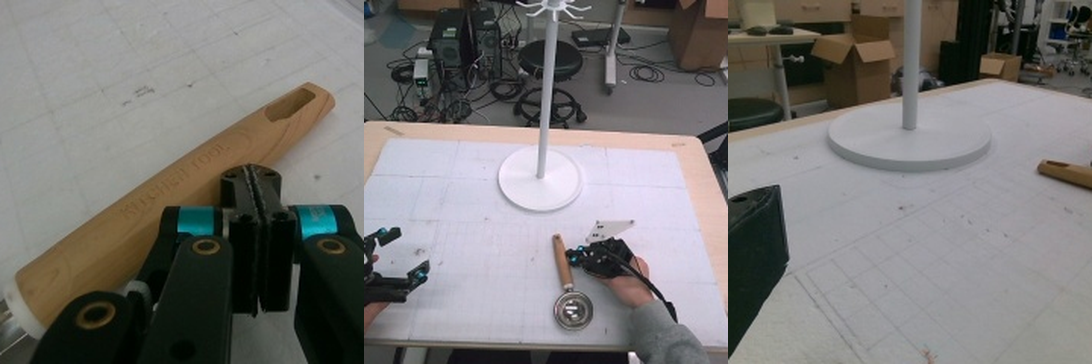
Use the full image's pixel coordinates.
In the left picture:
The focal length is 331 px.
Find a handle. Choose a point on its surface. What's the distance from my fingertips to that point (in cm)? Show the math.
Where the fingertips would meet: at (239, 200), depth: about 11.2 cm
Handle: at (196, 178), depth: about 9.1 cm
Forward = object depth - fingertip depth = 9.1 - 11.2 = -2.1 cm
Right of the fingertips: about -1.4 cm
Down from the fingertips: about -0.7 cm
Total distance = sqrt(forward^2 + right^2 + down^2) = sqrt((-2.1)^2 + (-1.4)^2 + (-0.7)^2) = 2.6 cm
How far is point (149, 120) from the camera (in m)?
0.136
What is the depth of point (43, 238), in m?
0.113
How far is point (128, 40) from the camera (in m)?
0.165
